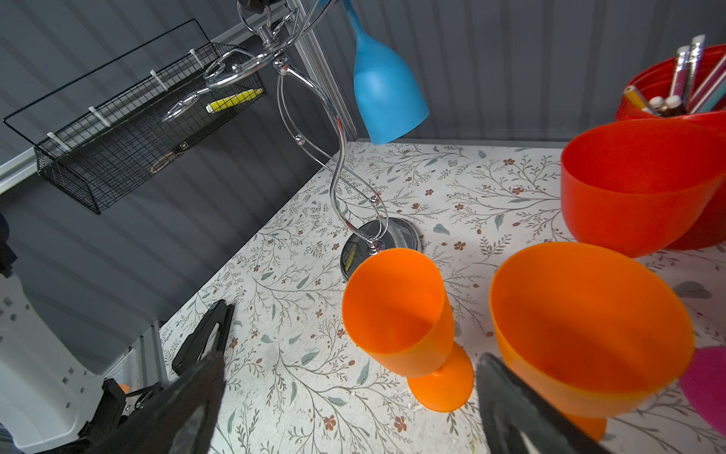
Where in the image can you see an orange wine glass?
(393, 314)

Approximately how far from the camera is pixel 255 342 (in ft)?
1.467

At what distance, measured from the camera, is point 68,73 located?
455mm

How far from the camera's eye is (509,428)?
8.0 cm

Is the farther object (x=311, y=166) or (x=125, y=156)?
(x=311, y=166)

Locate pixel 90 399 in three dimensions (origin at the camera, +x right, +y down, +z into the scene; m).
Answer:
(-0.311, 0.201, 0.306)

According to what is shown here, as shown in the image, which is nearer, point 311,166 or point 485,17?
point 485,17

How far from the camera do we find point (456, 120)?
1.918ft

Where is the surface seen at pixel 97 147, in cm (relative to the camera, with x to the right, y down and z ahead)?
(-48.9, -13.5, 49.3)

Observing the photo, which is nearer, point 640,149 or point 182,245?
point 640,149

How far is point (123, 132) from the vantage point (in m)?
0.512

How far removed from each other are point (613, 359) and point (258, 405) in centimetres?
39.8

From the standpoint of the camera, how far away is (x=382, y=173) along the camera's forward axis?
2.052 ft

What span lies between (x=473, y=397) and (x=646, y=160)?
0.830 feet

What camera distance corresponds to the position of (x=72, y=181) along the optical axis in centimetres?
47.8

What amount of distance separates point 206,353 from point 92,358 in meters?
0.360

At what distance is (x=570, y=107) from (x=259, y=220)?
73.7cm

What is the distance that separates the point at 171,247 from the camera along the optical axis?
2.039 ft
